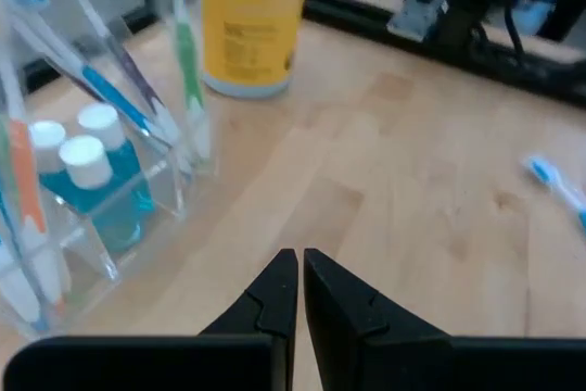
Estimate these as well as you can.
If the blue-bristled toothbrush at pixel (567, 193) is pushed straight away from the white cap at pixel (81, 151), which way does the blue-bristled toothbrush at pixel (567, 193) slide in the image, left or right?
Right.
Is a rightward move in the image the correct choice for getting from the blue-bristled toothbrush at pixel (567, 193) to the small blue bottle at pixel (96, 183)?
No.
